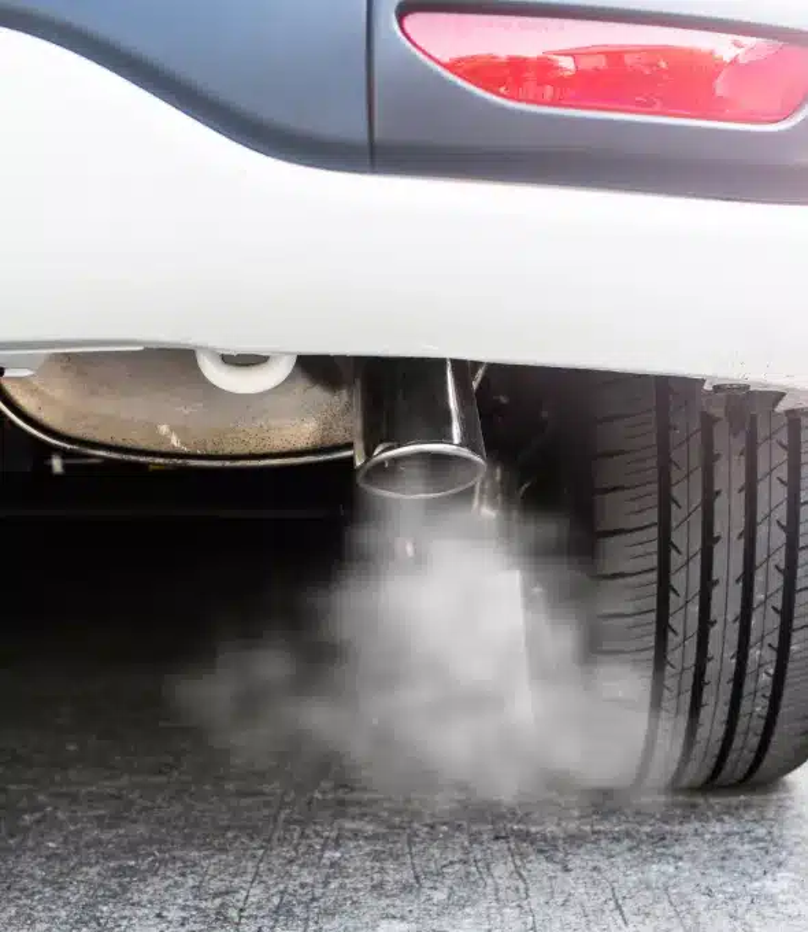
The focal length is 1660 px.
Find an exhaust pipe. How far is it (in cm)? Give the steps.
Pixel: (417, 428)
Endpoints: (400, 359), (434, 498)
Apparent size = √((434 - 400)² + (498 - 359)²) = 143 px
Real size ≈ 10.5 cm
Distance = focal length · real size / apparent size = 1660 · 10.5 / 143 = 121.9 cm
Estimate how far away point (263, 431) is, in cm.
141.1
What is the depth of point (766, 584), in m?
1.35
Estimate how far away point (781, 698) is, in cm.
139.4
